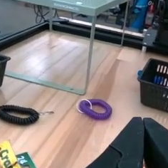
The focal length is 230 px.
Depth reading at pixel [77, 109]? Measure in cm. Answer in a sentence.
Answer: Relative to the camera, pixel [77, 109] sits at a depth of 37.8cm.
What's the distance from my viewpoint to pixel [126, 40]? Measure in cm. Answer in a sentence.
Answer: Relative to the camera, pixel [126, 40] sits at a depth of 68.8cm.
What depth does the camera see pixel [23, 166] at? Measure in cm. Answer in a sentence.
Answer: The camera sees pixel [23, 166] at a depth of 27.0cm.
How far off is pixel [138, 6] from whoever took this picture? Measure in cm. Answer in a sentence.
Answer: Looking through the camera, pixel [138, 6] is about 345.0cm away.
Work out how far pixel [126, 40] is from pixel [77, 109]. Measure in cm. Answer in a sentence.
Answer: Pixel [126, 40] and pixel [77, 109] sit about 38.1cm from each other.
